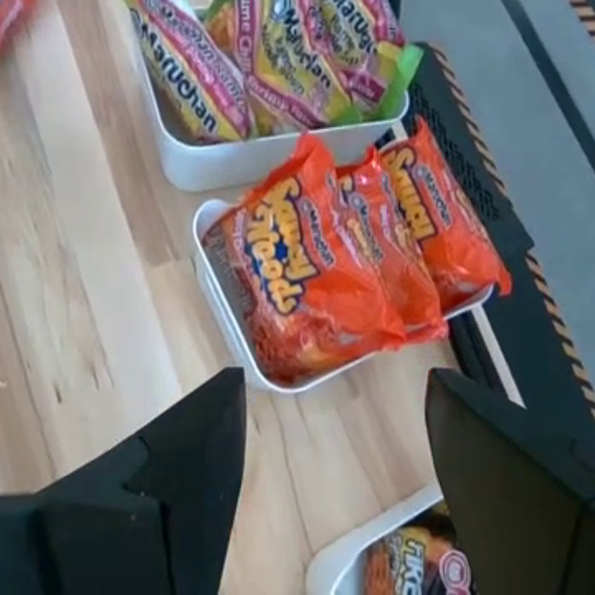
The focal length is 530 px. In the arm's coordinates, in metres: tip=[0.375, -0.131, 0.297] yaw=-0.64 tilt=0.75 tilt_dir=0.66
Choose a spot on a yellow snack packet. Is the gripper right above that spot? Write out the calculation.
Yellow snack packet: at (261, 32)
Spot straight below the gripper: (202, 470)
Gap right in the picture: about 0.016 m
Gap up in the picture: about 0.314 m
Picture right, in the arm's axes = (cos(yaw), sin(yaw)) = (cos(-0.64), sin(-0.64)) = (0.802, -0.597)
Picture up, in the arm's axes = (-sin(yaw), cos(yaw)) = (0.597, 0.802)
Move = gap right * picture right + gap up * picture up = 0.016 * (0.802, -0.597) + 0.314 * (0.597, 0.802) = (0.200, 0.242) m
Target = tip + move = (0.375, -0.131) + (0.200, 0.242) = (0.575, 0.111) m
Length of the move = sqrt(0.200^2 + 0.242^2) = 0.314 m
Lined up (within 0.02 m)? 0.314 >= 0.02, so no
